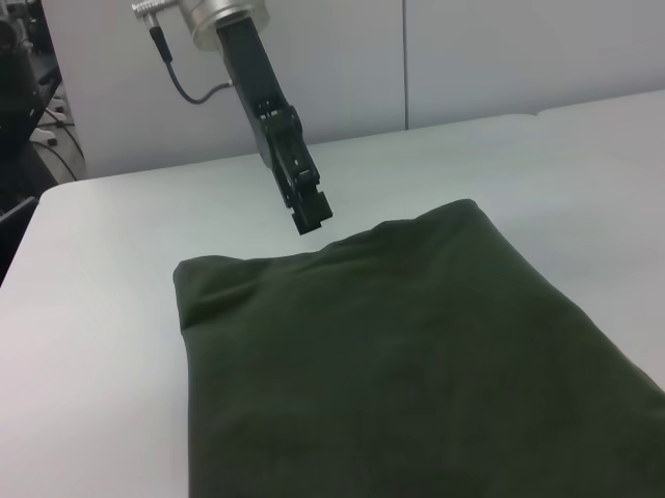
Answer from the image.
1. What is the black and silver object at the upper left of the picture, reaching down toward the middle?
A robot arm with a black gripper
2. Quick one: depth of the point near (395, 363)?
36.5cm
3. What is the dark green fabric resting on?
The dark green fabric is lying on a white surface.
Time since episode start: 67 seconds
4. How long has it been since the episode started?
It has been 67 seconds since the episode started.
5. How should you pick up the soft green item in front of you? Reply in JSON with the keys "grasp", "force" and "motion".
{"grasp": "pinch a raised edge or corner", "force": "gentle but firm", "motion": "lift slowly so it does not slip or bunch up"}
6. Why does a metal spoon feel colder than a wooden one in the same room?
Metal conducts heat away from your hand faster than wood does, so it feels colder even at the same temperature.
